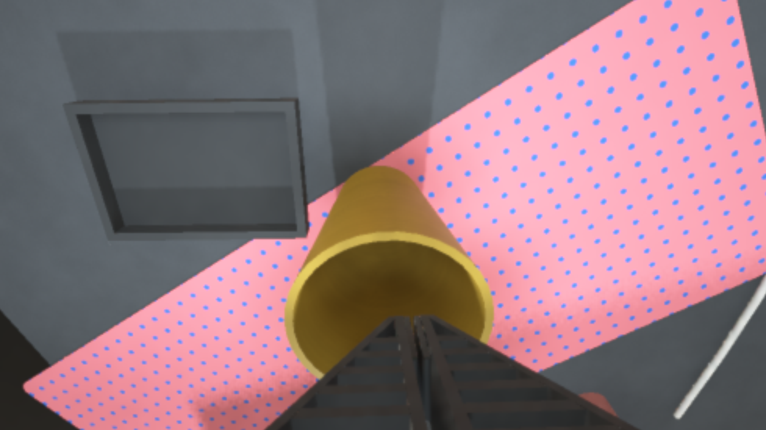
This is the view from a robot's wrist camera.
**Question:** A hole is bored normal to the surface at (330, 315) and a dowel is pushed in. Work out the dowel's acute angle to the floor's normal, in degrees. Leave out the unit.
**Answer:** 84

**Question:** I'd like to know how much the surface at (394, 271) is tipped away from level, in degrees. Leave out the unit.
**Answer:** 84

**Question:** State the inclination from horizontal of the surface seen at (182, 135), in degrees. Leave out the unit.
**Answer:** 0

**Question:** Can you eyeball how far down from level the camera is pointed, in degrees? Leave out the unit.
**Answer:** 66

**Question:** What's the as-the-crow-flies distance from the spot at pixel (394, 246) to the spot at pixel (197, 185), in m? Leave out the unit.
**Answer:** 0.122

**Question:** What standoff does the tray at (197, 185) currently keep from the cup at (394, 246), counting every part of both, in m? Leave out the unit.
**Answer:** 0.017

